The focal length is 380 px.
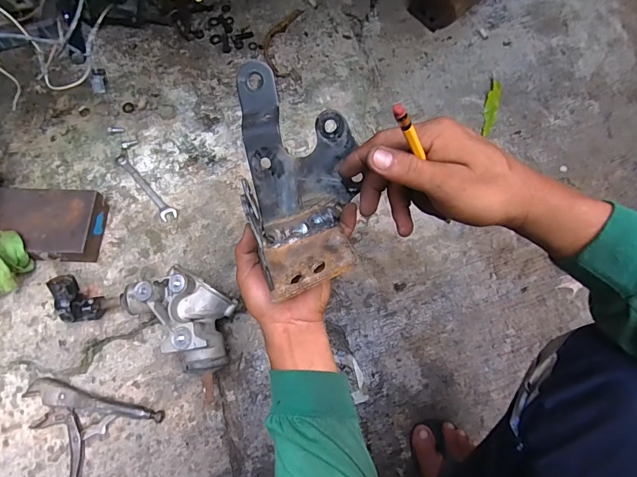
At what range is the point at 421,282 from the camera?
0.663m

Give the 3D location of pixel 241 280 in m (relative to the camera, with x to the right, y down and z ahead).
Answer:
(-0.079, 0.043, 0.379)

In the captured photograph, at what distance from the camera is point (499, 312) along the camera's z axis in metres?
0.656

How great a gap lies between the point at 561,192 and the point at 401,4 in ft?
2.590

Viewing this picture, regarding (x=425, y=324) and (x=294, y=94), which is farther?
(x=294, y=94)

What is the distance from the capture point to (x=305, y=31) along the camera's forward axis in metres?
0.806

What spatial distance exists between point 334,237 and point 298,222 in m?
0.047

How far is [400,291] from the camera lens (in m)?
0.657

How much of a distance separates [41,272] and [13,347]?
0.124m

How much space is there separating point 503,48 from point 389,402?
78.2 centimetres

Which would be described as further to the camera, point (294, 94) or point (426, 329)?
point (294, 94)

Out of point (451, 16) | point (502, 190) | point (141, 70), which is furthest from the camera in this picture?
point (451, 16)

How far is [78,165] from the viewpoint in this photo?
0.670 m

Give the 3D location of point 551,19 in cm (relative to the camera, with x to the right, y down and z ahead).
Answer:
(53.0, -50.2, 90.5)

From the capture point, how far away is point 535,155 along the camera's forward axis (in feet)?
2.519

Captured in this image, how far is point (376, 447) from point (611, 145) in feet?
2.399

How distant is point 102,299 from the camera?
559 mm

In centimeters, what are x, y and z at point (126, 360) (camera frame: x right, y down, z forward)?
(-31.9, 20.3, 60.0)

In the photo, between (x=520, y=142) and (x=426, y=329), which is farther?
(x=520, y=142)

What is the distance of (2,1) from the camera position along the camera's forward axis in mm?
406

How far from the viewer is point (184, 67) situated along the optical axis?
0.762 meters

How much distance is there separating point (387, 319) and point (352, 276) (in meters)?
0.091

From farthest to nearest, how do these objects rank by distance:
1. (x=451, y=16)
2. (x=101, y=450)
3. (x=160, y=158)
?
(x=451, y=16) → (x=160, y=158) → (x=101, y=450)
